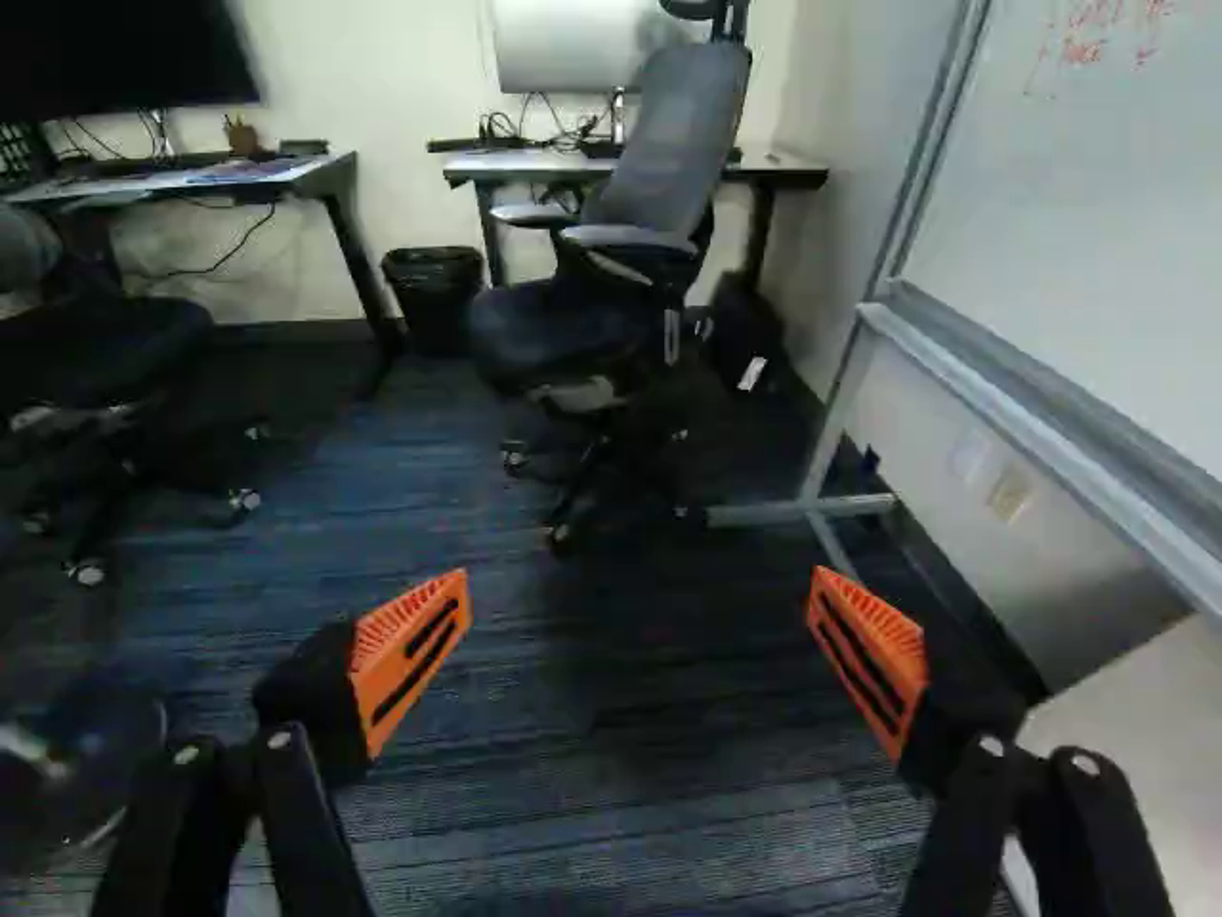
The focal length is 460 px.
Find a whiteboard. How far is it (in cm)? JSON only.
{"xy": [1072, 230], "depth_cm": 52.4}
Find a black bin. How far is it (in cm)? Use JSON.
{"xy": [434, 281], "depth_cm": 181.0}
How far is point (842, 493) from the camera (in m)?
1.37
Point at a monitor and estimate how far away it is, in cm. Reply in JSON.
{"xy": [125, 67], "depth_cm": 136.1}
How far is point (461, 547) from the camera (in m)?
1.25
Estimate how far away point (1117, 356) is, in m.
0.49
